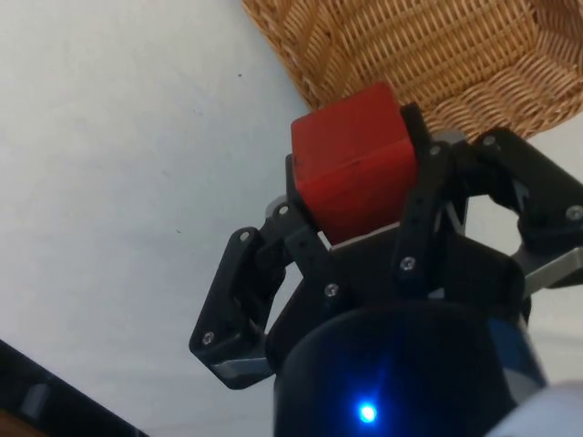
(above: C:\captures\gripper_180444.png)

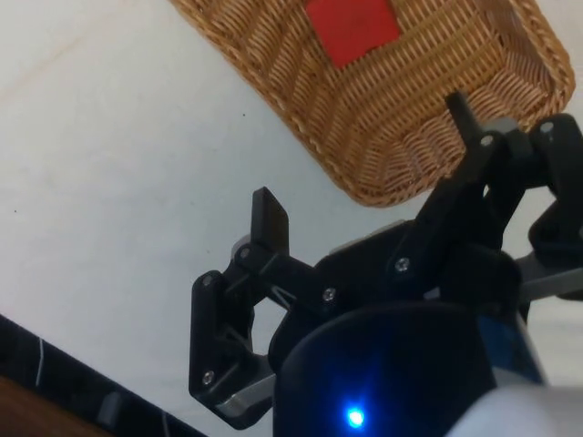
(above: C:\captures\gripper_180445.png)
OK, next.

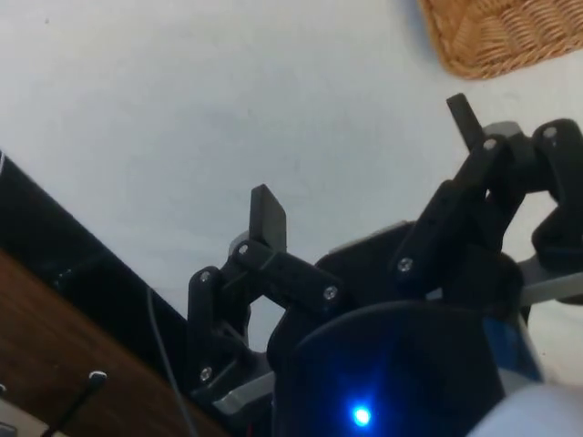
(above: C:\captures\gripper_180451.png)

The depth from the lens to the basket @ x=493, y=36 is 0.460m.
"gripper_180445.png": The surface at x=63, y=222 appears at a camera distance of 0.597m.
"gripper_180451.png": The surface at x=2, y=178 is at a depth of 0.696m.
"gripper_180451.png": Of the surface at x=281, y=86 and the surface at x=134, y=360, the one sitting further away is the surface at x=134, y=360.
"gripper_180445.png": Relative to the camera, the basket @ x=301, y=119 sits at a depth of 0.433m.
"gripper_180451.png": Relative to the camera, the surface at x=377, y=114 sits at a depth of 0.567m.
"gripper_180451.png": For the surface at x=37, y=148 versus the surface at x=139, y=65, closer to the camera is the surface at x=139, y=65.
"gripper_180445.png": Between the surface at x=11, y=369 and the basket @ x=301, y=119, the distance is 0.733m.
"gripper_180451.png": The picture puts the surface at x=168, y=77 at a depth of 0.554m.
